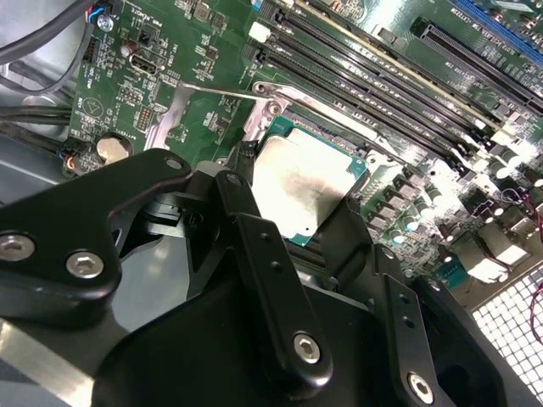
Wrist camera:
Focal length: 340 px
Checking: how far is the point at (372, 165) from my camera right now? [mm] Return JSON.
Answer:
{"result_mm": 215}
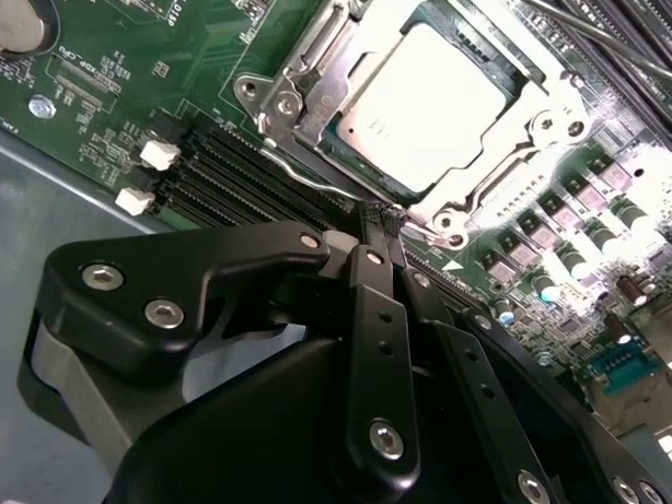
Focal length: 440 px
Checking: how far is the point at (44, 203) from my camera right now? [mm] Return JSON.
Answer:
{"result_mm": 155}
